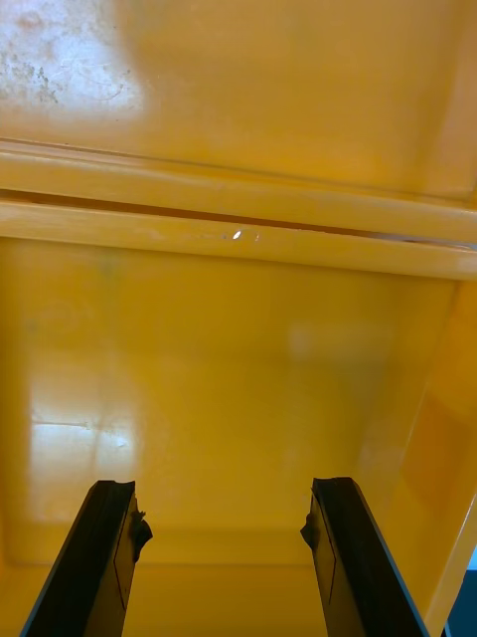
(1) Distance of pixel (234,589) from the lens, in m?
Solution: 0.310 m
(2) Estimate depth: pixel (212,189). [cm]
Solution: 16.2 cm
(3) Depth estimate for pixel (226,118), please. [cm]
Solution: 21.0 cm
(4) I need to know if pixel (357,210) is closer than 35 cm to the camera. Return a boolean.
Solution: true
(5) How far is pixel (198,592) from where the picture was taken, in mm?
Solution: 306 mm
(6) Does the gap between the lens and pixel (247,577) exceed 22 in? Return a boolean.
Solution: false
